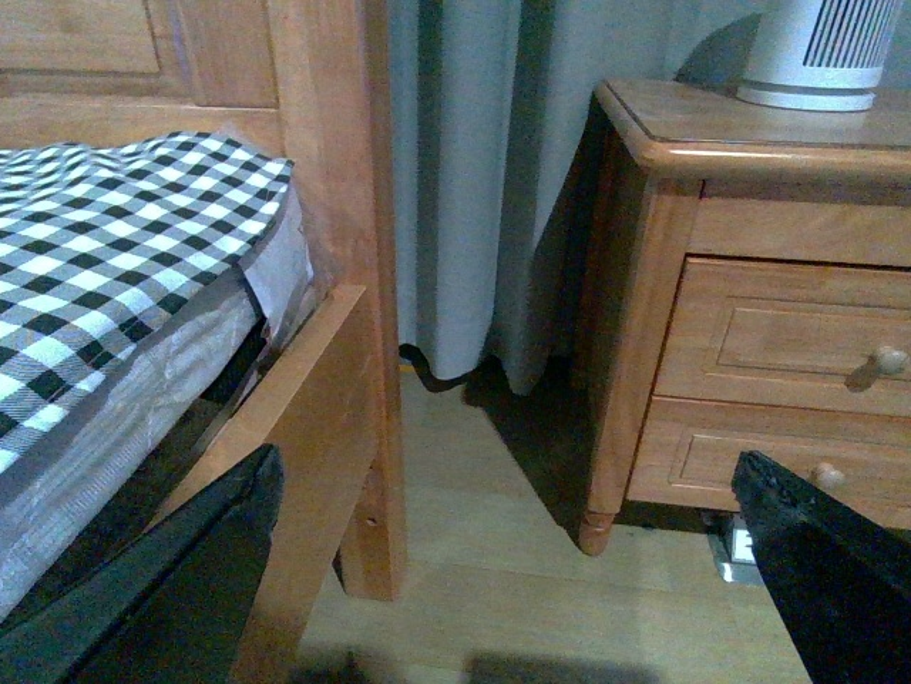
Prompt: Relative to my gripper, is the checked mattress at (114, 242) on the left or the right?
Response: left

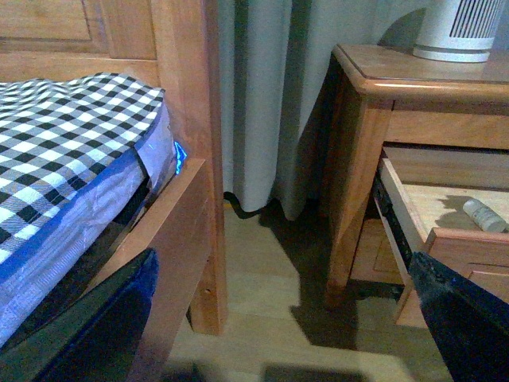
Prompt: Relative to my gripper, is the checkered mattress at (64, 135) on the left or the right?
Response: left

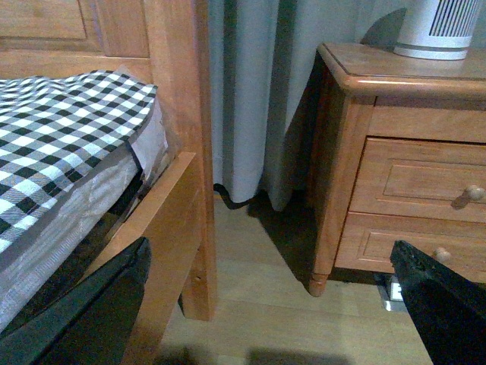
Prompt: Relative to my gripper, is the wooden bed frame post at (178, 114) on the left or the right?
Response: left

